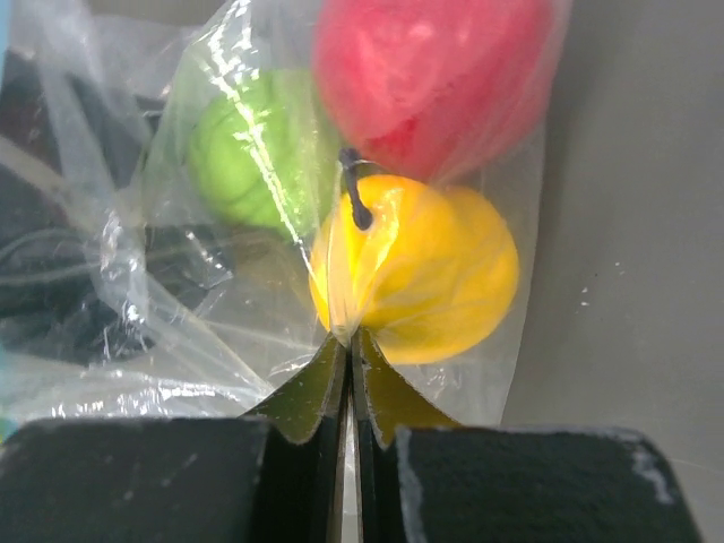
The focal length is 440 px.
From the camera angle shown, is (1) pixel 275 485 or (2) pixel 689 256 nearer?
(1) pixel 275 485

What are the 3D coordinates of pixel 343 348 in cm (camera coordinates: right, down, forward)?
(-0.5, 2.0, 12.0)

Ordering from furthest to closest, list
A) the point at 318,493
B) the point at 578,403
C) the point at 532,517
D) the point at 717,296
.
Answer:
1. the point at 578,403
2. the point at 717,296
3. the point at 318,493
4. the point at 532,517

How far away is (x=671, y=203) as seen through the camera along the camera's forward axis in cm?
15.9

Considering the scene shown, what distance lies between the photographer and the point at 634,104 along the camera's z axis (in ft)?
0.531

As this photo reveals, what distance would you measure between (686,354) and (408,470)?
0.562ft

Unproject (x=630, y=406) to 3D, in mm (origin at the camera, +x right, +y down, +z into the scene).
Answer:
(102, 50, 167)

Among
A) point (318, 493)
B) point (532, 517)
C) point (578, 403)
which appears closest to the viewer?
point (532, 517)

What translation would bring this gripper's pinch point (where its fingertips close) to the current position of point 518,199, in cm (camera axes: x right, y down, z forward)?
(6.7, -5.1, 3.0)

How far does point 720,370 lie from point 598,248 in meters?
0.058

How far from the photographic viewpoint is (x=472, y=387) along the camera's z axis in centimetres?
18.9

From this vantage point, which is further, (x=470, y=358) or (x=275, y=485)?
(x=470, y=358)

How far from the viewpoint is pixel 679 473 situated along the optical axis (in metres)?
0.161

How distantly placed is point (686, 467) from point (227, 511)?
191 mm

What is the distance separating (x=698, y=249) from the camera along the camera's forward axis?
6.14 inches

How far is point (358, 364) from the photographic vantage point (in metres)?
0.108

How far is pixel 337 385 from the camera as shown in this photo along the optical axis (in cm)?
9.5

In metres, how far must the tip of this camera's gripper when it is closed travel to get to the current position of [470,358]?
0.064

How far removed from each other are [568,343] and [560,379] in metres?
0.015

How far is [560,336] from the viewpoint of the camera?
0.579 ft

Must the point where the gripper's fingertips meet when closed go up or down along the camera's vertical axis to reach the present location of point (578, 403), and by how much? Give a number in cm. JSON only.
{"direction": "down", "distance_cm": 3.1}

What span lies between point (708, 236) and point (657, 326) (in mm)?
36

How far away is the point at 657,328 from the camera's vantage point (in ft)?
0.532

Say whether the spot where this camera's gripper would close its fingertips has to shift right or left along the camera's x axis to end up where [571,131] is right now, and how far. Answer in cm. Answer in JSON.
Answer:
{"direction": "right", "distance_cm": 8.5}

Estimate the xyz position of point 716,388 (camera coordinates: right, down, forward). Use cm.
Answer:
(12.6, 4.0, 15.6)

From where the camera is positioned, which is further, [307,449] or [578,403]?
[578,403]

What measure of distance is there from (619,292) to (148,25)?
0.947 feet
